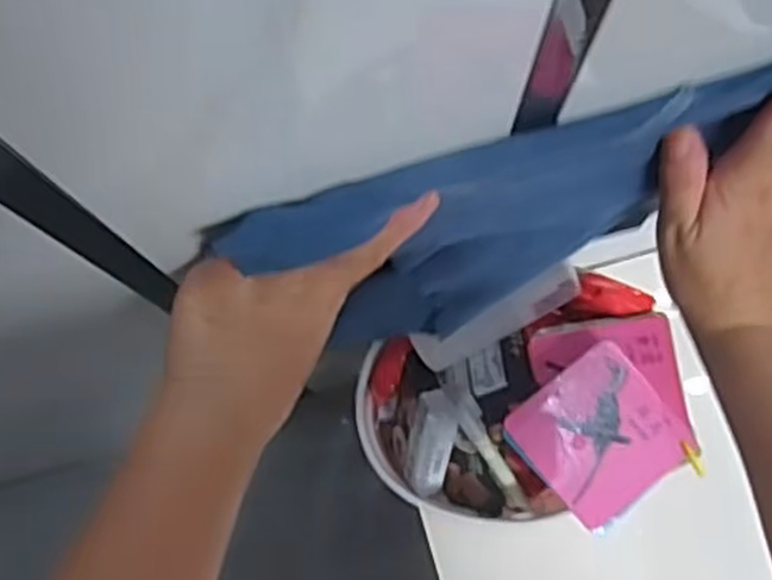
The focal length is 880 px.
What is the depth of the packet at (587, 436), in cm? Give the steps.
Endpoints: (552, 379), (646, 494)
Real size ≈ 9.6 cm
Size in the image = √((646 − 552)² + (494 − 379)²) = 149 px
Distance = focal length × real size ÷ size in the image = 880 × 9.6 ÷ 149 = 56.7 cm
